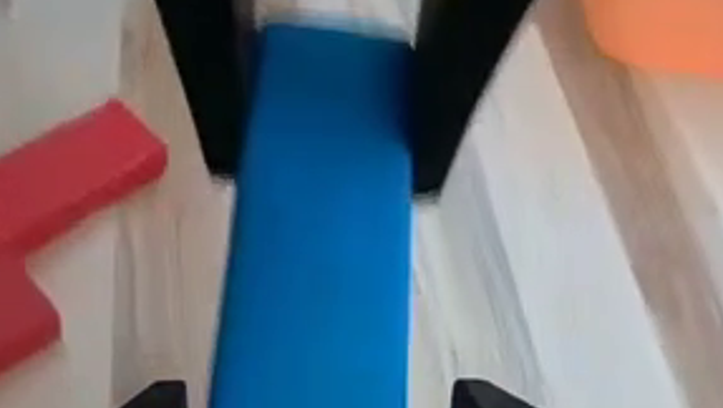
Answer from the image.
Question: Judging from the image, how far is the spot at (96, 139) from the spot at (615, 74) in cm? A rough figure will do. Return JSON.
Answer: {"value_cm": 22}

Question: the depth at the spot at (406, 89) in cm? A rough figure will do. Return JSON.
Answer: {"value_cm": 12}

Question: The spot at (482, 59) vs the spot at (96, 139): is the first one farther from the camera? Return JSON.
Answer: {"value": false}

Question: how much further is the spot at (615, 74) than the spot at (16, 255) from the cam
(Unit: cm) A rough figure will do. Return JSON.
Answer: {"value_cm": 13}

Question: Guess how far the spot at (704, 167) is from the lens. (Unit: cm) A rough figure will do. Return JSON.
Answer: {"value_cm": 34}

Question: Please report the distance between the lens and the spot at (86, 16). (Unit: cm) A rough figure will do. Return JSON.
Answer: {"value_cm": 32}

